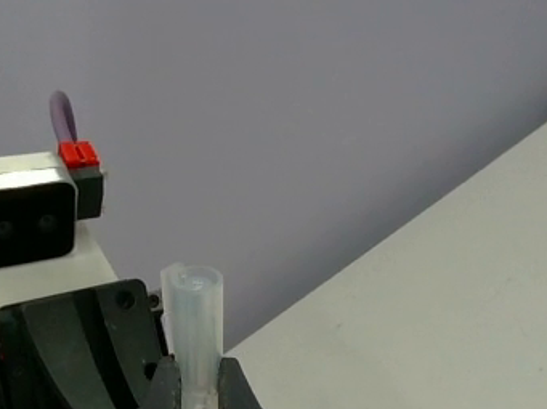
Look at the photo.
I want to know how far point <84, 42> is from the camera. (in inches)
24.9
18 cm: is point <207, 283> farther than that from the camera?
No.
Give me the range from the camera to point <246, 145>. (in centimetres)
74.1
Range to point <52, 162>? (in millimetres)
254
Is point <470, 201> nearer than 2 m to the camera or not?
Yes.
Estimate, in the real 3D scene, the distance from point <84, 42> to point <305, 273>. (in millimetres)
393
